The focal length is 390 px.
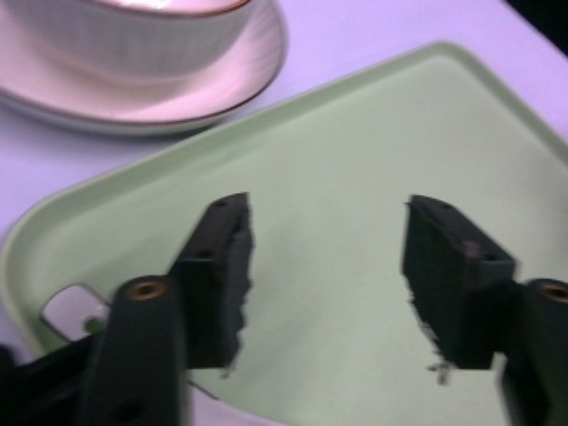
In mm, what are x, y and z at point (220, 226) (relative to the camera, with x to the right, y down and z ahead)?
(-15, 3, 90)

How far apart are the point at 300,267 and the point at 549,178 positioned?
0.793 feet

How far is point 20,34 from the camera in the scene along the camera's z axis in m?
0.192

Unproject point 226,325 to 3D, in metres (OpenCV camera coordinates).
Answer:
(-0.012, 0.024, 0.081)

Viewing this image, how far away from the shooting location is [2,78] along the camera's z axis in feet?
0.559

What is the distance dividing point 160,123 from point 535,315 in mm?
151

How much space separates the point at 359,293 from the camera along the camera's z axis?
0.617 feet

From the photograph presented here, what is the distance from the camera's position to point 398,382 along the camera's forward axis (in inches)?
6.76

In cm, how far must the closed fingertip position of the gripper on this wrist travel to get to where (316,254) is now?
7.9

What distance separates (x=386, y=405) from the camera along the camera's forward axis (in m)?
0.164

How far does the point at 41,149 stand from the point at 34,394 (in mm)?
139

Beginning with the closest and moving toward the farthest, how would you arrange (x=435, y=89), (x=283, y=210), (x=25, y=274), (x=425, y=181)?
1. (x=25, y=274)
2. (x=283, y=210)
3. (x=425, y=181)
4. (x=435, y=89)

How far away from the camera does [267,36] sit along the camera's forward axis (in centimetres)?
22.8

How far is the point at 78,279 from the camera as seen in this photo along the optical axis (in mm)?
148

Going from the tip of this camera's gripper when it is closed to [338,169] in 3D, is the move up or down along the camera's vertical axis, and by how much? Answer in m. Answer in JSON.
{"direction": "up", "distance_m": 0.033}

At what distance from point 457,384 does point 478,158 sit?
168 millimetres

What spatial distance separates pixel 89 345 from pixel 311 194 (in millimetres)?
151

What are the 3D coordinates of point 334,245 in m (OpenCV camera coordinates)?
(0.026, 0.017, 0.197)

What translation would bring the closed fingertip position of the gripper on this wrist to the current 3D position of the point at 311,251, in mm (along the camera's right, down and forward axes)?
(1, 11, 77)

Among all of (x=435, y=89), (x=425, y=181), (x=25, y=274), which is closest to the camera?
(x=25, y=274)

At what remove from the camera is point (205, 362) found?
81 millimetres

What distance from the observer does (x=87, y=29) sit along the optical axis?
0.139 m

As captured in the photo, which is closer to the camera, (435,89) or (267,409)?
(267,409)

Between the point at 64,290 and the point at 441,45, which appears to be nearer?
the point at 64,290

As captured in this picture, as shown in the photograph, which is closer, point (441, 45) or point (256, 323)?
point (256, 323)

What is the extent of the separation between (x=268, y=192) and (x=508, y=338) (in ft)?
0.464

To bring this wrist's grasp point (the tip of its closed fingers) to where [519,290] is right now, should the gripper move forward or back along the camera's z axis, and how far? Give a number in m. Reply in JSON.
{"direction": "back", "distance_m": 0.044}
